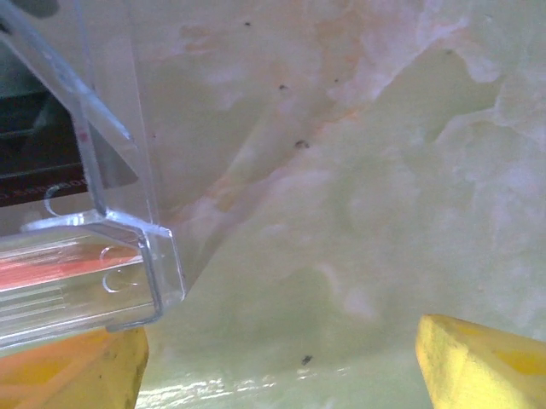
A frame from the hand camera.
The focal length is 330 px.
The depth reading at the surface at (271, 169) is 107 mm.
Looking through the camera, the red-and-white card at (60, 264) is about 96 mm away.
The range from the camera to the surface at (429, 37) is 114 mm.
